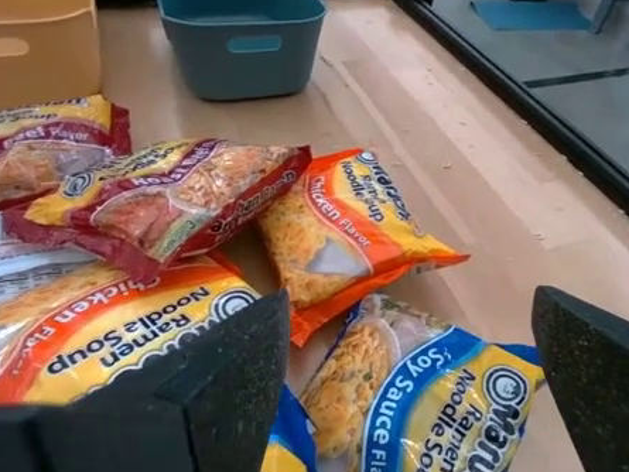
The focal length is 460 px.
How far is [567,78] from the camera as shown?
218.8 cm

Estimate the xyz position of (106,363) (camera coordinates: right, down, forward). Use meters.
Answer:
(-0.081, 0.051, 0.191)

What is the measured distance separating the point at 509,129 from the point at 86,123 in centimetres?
37.1

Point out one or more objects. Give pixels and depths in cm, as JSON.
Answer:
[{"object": "blue packet", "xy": [410, 406], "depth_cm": 20.0}]

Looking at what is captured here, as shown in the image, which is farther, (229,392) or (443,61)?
(443,61)

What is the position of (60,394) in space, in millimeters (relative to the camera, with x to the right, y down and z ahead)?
(-95, 60, 183)

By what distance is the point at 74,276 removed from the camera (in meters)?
0.24

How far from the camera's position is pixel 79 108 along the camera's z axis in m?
0.36

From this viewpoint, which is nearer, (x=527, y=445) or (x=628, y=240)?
(x=527, y=445)

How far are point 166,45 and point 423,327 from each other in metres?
0.44

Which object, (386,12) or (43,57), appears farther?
(386,12)

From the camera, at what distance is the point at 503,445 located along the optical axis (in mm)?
194

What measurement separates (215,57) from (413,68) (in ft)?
0.76

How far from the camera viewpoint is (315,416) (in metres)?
0.21

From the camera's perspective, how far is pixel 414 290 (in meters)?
0.30

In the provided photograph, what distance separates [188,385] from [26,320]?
7.23 inches

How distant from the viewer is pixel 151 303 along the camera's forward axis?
0.22 meters

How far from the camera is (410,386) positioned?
0.676ft
